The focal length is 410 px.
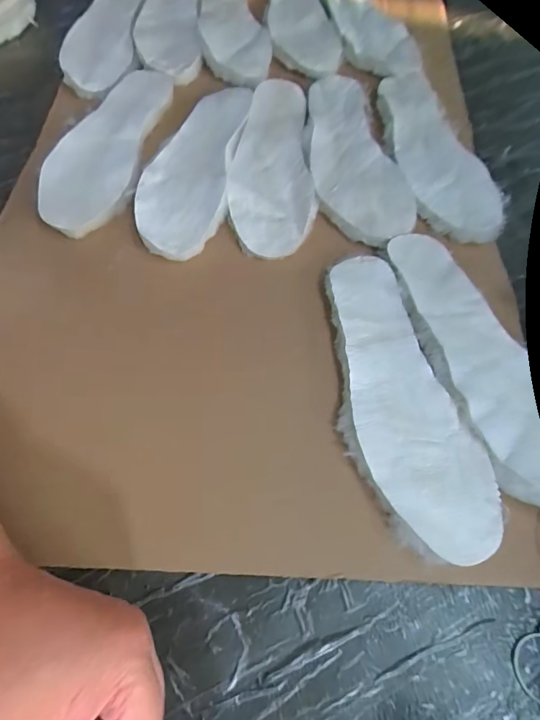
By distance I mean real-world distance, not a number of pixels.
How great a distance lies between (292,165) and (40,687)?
1.480ft

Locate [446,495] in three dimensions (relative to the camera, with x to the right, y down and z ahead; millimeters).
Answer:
(124, 96, 292)

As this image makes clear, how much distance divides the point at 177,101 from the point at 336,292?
34.9 centimetres

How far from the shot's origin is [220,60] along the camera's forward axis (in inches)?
20.31

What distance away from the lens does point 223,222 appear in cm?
41.3

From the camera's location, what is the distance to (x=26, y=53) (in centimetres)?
55.3

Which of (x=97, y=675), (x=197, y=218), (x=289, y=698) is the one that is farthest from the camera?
(x=197, y=218)

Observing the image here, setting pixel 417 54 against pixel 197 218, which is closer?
pixel 197 218

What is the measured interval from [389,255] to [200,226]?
181 millimetres

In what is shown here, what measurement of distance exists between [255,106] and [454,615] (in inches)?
20.76

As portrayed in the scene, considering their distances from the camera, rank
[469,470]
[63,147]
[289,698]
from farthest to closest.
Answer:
[63,147] → [469,470] → [289,698]

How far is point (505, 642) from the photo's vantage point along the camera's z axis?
0.28 metres

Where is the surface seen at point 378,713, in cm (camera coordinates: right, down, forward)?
(6.7, 22.0, 25.8)

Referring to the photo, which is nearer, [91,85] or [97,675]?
[97,675]

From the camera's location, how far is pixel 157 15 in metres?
0.55

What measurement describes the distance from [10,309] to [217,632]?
0.32m

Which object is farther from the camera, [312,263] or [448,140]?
[448,140]

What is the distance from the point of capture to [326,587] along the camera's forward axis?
289 mm

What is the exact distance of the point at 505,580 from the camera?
0.28 meters

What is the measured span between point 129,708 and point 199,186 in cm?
40.4

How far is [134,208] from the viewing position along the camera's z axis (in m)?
0.41

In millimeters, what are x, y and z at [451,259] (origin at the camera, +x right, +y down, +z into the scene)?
(169, -94, 388)

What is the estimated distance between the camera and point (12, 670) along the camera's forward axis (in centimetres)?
15.9
